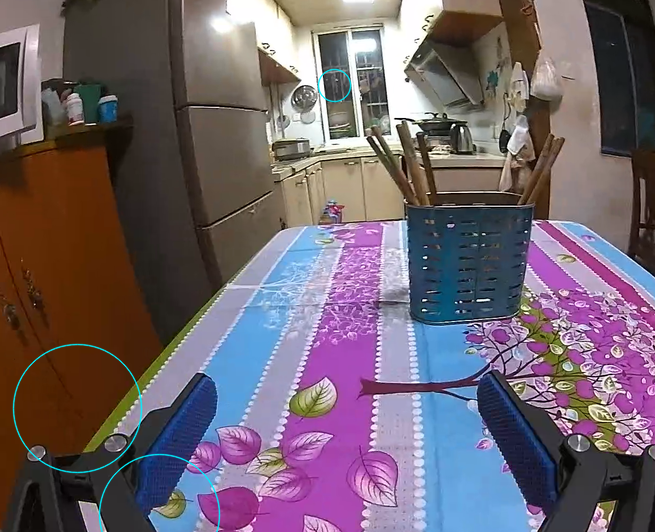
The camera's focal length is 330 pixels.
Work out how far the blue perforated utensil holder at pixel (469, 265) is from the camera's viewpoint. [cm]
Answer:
About 33.3cm from the camera.
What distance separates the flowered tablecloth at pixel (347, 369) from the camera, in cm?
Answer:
The flowered tablecloth at pixel (347, 369) sits about 31.9cm away.
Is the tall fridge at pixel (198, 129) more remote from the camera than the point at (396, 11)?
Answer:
no
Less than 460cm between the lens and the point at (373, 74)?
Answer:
yes
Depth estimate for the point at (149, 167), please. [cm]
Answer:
Close to 83.4cm.
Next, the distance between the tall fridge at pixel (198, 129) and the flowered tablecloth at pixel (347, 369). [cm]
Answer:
Around 78.0cm, point to point.
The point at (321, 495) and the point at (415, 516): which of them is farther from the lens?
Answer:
It's the point at (321, 495).
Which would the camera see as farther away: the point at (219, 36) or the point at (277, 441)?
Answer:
That's the point at (219, 36).
